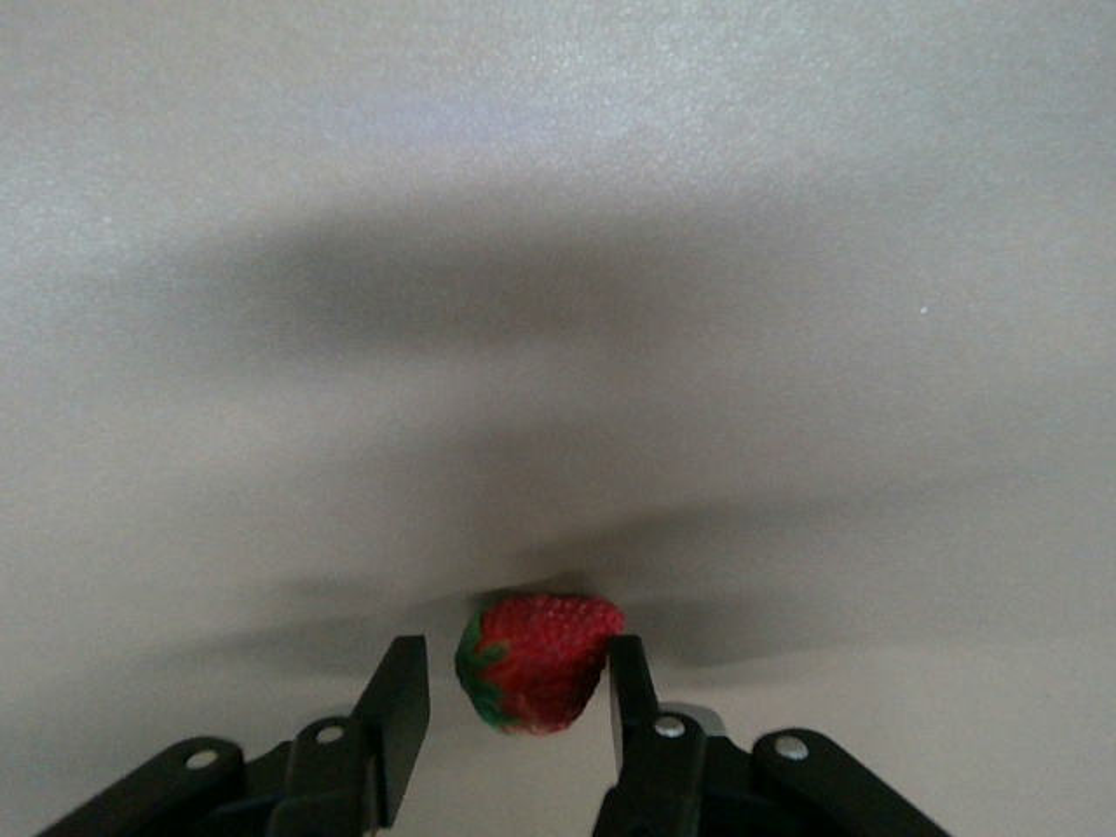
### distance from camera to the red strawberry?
~141 mm

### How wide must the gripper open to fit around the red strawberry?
~31 mm

